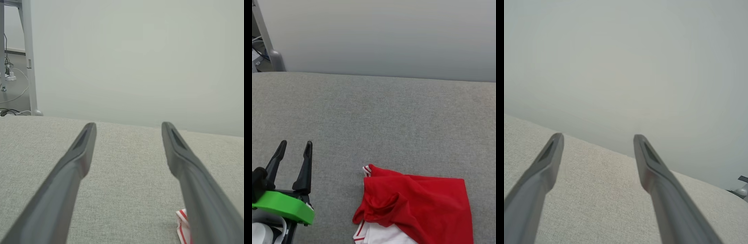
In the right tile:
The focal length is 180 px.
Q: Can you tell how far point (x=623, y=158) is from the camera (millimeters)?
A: Approximately 483 millimeters.
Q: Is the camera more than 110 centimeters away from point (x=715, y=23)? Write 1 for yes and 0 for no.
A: 0
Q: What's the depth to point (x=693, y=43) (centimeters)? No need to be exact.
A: Approximately 52 centimeters.
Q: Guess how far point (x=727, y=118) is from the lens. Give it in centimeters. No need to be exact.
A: Roughly 61 centimeters from the viewpoint.
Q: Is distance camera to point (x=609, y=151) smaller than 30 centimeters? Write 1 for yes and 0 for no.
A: 0
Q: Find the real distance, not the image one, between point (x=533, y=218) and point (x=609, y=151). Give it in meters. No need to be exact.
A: That's roughly 0.43 meters.
